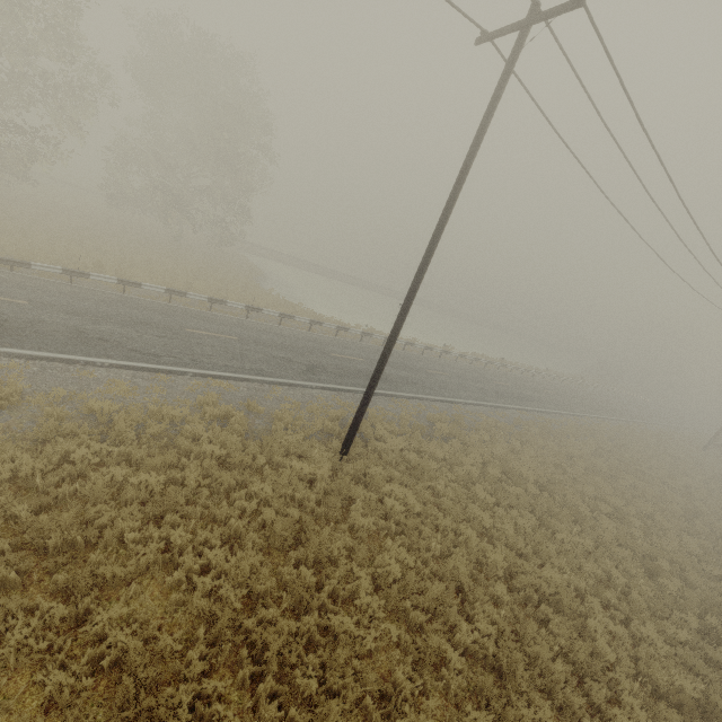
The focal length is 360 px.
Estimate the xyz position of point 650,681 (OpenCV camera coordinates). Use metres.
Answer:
(6.51, 7.22, 8.12)

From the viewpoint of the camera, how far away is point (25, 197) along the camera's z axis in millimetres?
26875

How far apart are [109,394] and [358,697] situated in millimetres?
9552

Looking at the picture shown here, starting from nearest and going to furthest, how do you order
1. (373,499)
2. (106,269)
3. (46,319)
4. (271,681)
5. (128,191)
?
1. (271,681)
2. (373,499)
3. (46,319)
4. (106,269)
5. (128,191)

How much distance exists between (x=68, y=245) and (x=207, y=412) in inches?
695

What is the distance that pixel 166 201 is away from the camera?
2861cm

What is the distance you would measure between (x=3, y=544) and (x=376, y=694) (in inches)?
255

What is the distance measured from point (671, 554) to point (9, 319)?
2430cm

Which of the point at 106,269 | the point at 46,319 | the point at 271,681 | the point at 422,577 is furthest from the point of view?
the point at 106,269

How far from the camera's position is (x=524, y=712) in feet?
20.1

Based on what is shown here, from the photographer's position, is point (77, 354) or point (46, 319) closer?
point (77, 354)

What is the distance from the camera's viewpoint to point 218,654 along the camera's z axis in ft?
18.4

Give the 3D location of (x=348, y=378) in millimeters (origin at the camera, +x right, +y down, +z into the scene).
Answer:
(-636, 857, 17703)

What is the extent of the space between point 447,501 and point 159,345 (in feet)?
38.3

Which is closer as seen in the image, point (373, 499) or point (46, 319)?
point (373, 499)

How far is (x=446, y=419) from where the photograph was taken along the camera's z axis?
56.4 feet

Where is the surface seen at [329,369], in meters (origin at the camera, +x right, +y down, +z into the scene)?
(-1.53, 0.42, 17.84)

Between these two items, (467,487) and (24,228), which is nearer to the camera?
(467,487)

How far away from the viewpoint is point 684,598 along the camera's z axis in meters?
11.5

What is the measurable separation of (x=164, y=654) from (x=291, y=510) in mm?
3550

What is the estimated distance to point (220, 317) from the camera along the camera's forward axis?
19.1 m

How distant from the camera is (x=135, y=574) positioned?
608cm
